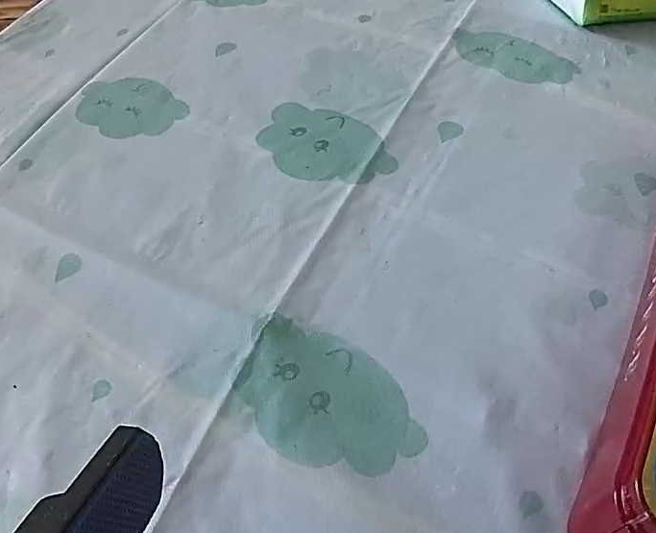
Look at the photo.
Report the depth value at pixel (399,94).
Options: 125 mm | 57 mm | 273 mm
273 mm
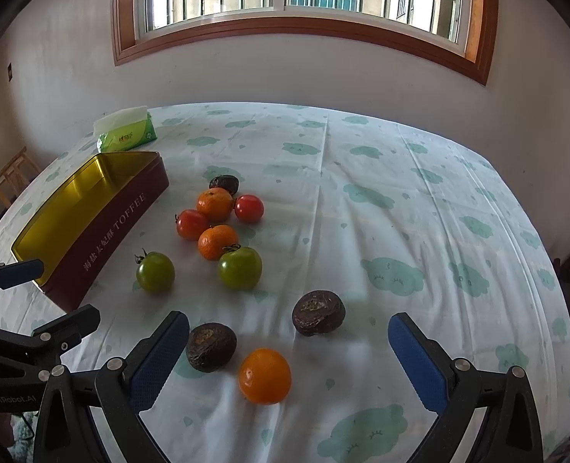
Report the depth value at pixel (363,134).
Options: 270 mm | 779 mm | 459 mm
459 mm
